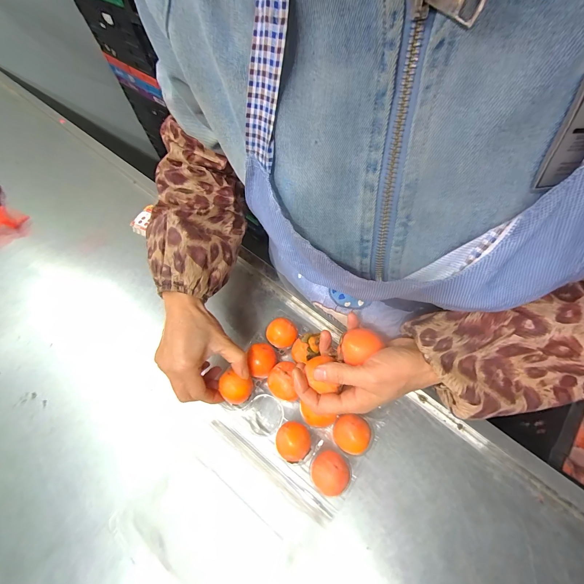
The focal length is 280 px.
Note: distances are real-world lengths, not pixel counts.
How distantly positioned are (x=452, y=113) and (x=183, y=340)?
0.291 meters

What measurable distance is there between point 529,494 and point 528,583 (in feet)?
0.248

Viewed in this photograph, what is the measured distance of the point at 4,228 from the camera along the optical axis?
0.539 metres

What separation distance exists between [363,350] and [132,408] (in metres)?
0.308

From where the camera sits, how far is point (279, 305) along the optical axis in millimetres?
430

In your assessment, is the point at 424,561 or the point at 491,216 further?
the point at 424,561

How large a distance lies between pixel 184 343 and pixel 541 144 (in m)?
0.312

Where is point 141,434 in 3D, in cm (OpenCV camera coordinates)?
(-18.8, 17.7, 35.2)

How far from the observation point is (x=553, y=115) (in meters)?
0.119

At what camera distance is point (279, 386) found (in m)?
0.317

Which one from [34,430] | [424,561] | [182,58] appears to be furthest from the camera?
[34,430]

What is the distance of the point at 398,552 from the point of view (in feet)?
0.944

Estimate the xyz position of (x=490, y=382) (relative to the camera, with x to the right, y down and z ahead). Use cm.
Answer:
(15.8, 7.2, 22.6)

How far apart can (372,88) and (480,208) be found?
8.2 cm

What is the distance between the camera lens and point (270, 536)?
12.04 inches

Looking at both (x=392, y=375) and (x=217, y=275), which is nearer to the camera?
(x=392, y=375)

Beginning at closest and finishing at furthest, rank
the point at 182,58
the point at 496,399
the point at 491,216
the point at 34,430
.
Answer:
the point at 491,216
the point at 182,58
the point at 496,399
the point at 34,430

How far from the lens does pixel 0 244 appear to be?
0.540 metres

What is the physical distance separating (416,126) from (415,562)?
387mm

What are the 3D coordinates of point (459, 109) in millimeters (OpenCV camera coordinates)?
(74, -81, 125)

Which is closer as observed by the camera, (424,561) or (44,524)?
(424,561)

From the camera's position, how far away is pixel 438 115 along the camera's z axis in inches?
5.06

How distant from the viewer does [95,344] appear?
0.399 m
